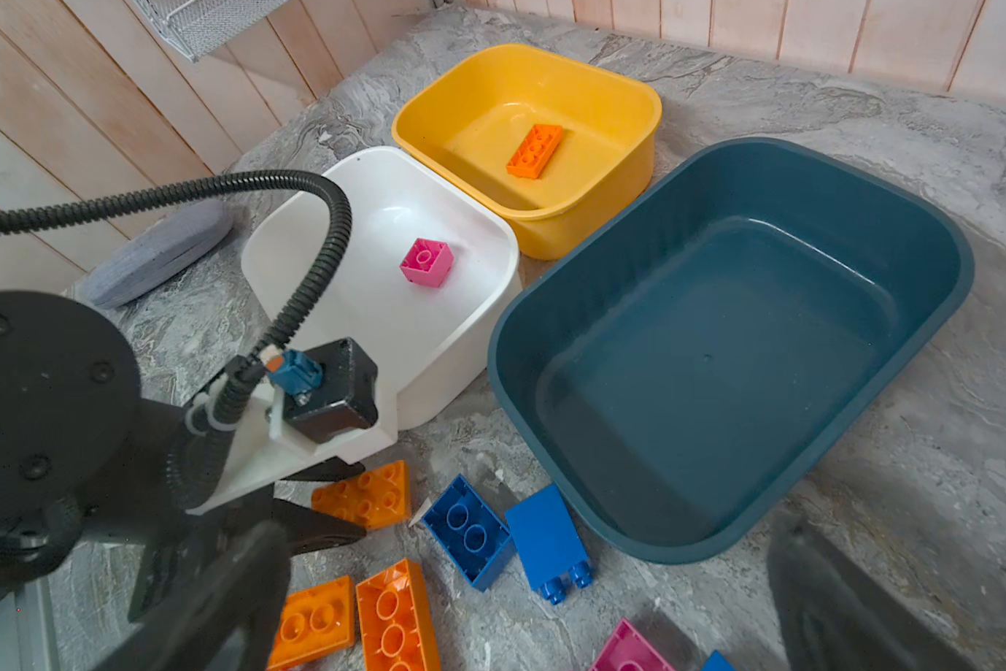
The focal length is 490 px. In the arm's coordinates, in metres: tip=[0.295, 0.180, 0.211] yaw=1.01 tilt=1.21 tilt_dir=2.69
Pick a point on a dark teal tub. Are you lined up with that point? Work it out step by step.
Dark teal tub: at (697, 351)
Where the gripper would land if lowered vertically: (621, 656)
Error right in the picture: about 0.071 m
Error up in the picture: about 0.147 m
Picture right, in the arm's axes = (cos(yaw), sin(yaw)) = (cos(1.01), sin(1.01)) = (0.532, 0.847)
Picture up, in the arm's axes = (-sin(yaw), cos(yaw)) = (-0.847, 0.532)
Move = error right * picture right + error up * picture up = 0.071 * (0.532, 0.847) + 0.147 * (-0.847, 0.532) = (-0.087, 0.138) m
New position = tip + move = (0.295, 0.180) + (-0.087, 0.138) = (0.208, 0.318) m
Distance to move = sqrt((-0.087)^2 + 0.138^2) = 0.163 m
Lined up (within 0.02 m)? 0.163 >= 0.02, so no
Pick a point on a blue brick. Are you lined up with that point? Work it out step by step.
Blue brick: at (464, 524)
Where the gripper would land if lowered vertically: (621, 656)
Error right in the picture: about -0.079 m
Error up in the picture: about 0.058 m
Picture right, in the arm's axes = (cos(yaw), sin(yaw)) = (cos(1.01), sin(1.01)) = (0.532, 0.847)
Picture up, in the arm's axes = (-sin(yaw), cos(yaw)) = (-0.847, 0.532)
Move = error right * picture right + error up * picture up = -0.079 * (0.532, 0.847) + 0.058 * (-0.847, 0.532) = (-0.091, -0.036) m
New position = tip + move = (0.295, 0.180) + (-0.091, -0.036) = (0.204, 0.144) m
Distance to move = sqrt((-0.091)^2 + (-0.036)^2) = 0.098 m
Lined up (within 0.02 m)? 0.098 >= 0.02, so no
